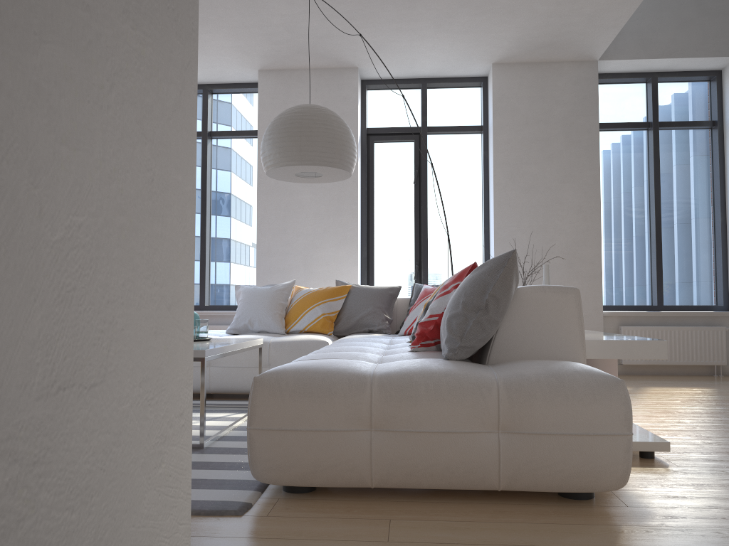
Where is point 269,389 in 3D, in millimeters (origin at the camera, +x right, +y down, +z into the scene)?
(-315, 388, 2089)

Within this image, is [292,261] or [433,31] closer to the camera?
[433,31]

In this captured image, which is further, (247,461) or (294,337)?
(294,337)

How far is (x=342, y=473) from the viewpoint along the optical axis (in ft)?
6.75

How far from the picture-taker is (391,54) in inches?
232

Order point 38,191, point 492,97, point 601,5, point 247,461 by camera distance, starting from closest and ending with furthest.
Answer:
point 38,191, point 247,461, point 601,5, point 492,97

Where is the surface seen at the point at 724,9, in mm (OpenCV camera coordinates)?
(3406, -2496, 5975)

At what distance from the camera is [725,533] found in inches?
69.8

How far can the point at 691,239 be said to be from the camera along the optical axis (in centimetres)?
633

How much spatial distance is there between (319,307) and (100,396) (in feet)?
15.1

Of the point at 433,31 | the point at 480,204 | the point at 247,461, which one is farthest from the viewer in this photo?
the point at 480,204

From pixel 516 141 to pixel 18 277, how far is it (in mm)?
6191

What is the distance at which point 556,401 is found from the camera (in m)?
2.01

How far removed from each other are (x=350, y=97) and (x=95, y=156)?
20.3 ft

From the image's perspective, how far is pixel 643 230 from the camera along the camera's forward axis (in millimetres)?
6371

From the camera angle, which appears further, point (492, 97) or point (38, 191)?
point (492, 97)

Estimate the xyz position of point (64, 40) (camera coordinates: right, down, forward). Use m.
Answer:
(-0.11, -0.08, 0.23)

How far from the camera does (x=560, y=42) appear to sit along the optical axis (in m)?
5.62

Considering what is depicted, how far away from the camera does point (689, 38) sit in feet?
19.6

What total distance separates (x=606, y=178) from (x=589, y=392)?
194 inches

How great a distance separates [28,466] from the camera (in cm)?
21

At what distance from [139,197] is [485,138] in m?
6.41

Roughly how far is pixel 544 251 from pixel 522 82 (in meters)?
1.65
